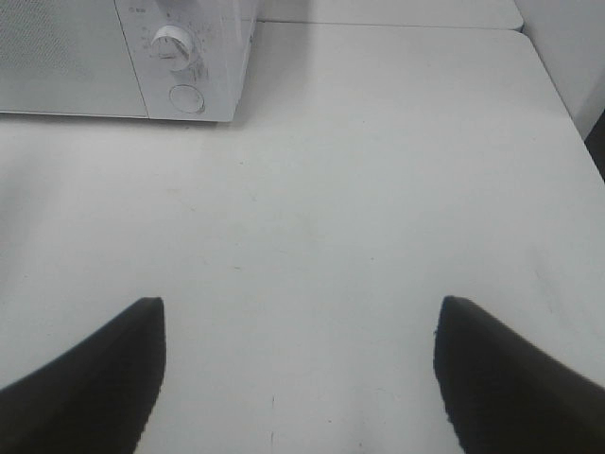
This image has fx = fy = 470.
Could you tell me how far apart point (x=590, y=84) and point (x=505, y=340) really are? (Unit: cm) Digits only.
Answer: 54.5
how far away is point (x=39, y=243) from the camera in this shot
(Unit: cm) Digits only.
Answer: 43.4
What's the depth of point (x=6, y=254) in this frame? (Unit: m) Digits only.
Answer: 0.426
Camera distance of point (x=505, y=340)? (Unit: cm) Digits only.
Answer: 9.4
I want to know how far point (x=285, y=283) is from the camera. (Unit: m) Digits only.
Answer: 0.411
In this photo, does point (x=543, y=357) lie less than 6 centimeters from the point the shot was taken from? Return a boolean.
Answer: false
